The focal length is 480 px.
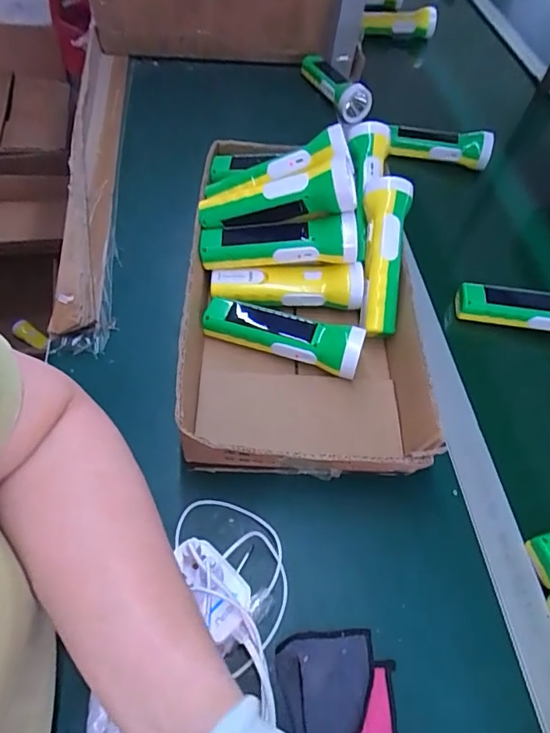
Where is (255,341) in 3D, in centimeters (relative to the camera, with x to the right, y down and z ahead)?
(-2.0, -2.6, 48.8)

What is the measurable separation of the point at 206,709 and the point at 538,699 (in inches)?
11.12

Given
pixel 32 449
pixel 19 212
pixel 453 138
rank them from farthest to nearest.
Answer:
1. pixel 19 212
2. pixel 453 138
3. pixel 32 449

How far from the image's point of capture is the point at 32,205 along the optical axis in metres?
1.151

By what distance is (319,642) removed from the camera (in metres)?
0.348

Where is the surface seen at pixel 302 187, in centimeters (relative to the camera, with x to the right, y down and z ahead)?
(2.8, -18.2, 48.6)

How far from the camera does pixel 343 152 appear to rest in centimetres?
48.4

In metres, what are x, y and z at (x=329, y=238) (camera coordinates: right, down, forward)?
(0.058, -0.135, 0.500)

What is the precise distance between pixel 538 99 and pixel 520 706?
3.758 feet

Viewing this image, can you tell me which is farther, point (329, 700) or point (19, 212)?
point (19, 212)

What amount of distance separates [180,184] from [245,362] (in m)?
0.584

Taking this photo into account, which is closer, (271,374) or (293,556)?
(293,556)

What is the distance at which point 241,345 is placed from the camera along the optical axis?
0.502 m

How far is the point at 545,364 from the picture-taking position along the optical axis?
0.616m

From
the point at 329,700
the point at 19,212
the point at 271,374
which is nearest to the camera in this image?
the point at 329,700

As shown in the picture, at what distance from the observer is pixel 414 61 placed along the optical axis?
3.727ft

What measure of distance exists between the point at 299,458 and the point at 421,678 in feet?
0.652

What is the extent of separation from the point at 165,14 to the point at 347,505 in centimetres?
84.6

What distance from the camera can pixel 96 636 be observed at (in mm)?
248

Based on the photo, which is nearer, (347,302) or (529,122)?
(347,302)

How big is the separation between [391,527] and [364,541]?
0.093 feet

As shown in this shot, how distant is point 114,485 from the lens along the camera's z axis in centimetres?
28.0

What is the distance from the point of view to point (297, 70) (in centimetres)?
88.4
